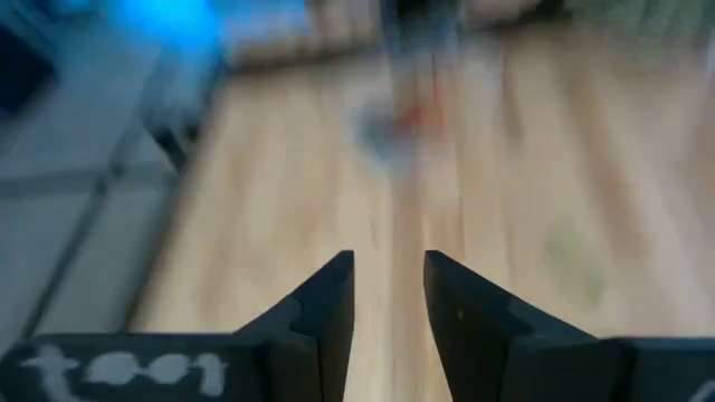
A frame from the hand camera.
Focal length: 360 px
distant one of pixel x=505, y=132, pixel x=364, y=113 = pixel x=364, y=113
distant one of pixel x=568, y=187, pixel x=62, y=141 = pixel x=62, y=141
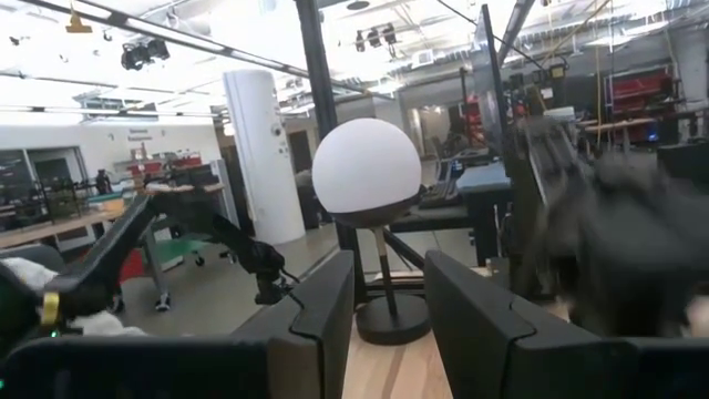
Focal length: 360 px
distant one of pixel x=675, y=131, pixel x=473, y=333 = pixel x=675, y=131
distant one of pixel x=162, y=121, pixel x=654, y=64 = pixel x=162, y=121
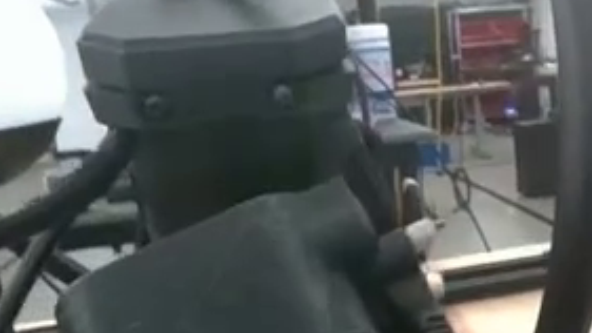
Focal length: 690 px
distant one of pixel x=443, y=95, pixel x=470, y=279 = pixel x=443, y=95
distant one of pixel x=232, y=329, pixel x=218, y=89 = pixel x=218, y=89
